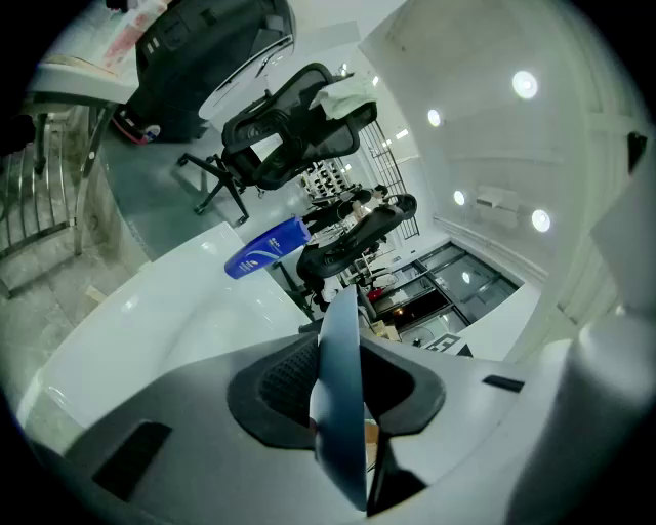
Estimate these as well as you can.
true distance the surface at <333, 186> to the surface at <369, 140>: 2.14 metres
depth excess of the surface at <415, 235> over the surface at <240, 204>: 5.13 metres
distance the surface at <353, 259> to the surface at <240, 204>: 0.94 metres
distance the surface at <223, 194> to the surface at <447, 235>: 7.18 metres
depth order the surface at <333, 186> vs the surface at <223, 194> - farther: the surface at <333, 186>
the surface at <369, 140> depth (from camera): 4.62 metres
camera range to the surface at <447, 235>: 5.46 metres
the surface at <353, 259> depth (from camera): 0.85 metres
